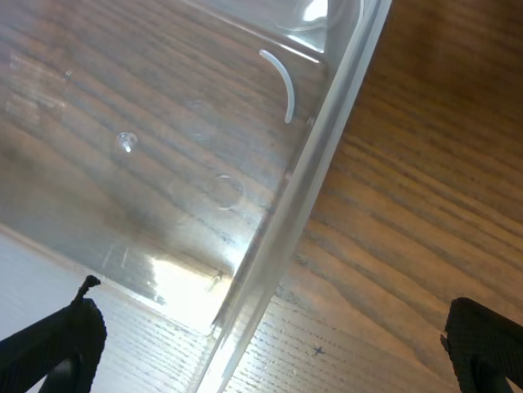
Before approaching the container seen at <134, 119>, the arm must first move 0.075 m to the left and 0.029 m up.
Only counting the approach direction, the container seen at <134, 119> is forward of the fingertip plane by 0.122 m.
